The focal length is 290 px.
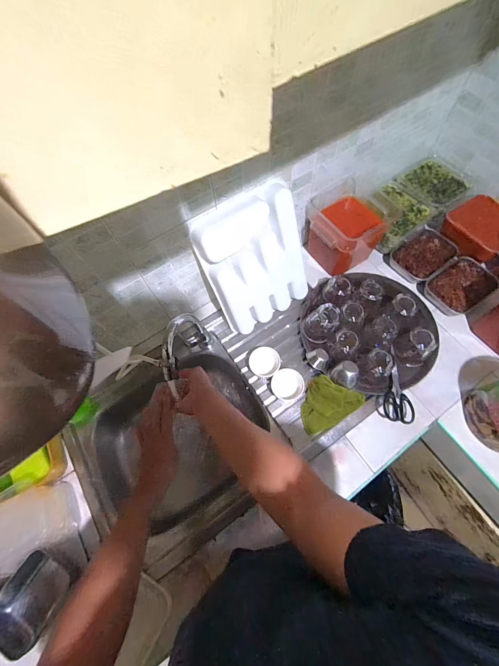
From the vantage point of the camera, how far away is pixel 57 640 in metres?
0.323

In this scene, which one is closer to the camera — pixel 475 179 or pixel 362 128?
pixel 362 128

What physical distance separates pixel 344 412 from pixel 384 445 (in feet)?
0.350

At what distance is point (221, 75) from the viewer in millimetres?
138

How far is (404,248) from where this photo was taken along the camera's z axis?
0.849 m

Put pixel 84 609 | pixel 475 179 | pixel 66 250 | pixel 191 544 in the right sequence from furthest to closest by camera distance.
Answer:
1. pixel 475 179
2. pixel 191 544
3. pixel 66 250
4. pixel 84 609

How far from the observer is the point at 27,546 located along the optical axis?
560 millimetres

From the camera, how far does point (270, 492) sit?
422 millimetres

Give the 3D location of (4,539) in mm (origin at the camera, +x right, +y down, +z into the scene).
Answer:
(-479, 403, 560)

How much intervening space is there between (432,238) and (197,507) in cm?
96.4

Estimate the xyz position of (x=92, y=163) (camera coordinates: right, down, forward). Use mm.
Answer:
(-80, -86, 146)

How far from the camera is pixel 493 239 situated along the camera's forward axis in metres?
0.830

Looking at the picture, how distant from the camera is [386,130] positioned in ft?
2.359

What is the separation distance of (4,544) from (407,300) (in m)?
1.027

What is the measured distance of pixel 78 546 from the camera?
23.53 inches

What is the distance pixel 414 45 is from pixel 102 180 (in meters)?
0.770

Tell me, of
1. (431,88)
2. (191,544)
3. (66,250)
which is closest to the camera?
(66,250)

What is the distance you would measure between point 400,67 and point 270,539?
1025 millimetres

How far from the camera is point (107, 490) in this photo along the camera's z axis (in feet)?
2.226

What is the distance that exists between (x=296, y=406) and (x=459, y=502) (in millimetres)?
543

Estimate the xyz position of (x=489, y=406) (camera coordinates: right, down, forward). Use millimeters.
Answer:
(505, 154, 602)

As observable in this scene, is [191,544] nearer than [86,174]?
No

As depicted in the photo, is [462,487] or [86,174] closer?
[86,174]
